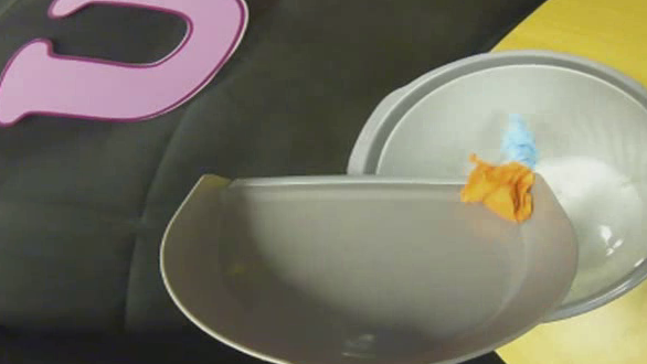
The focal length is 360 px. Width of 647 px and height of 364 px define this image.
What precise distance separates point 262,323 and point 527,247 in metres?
0.129

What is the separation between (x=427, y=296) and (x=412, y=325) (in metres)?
0.017

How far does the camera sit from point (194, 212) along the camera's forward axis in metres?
0.173

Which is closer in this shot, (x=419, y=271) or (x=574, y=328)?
(x=419, y=271)

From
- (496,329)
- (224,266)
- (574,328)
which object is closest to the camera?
(496,329)

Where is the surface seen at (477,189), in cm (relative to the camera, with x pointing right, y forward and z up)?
(7.6, 16.5, -0.2)

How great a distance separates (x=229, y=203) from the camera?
0.623 ft

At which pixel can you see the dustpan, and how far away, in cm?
(359,279), 14.8 cm

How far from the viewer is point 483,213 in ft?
0.536

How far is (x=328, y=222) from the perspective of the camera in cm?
17.2

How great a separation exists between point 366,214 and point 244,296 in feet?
0.240

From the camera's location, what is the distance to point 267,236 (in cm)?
17.1

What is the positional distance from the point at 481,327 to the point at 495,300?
1.6 centimetres

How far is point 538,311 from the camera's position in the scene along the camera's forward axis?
4.05 inches

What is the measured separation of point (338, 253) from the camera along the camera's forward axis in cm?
15.9

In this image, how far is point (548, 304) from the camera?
10.2cm

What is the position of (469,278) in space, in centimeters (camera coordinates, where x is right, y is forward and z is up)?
(6.4, 14.0, -4.7)

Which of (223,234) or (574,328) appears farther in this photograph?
(574,328)
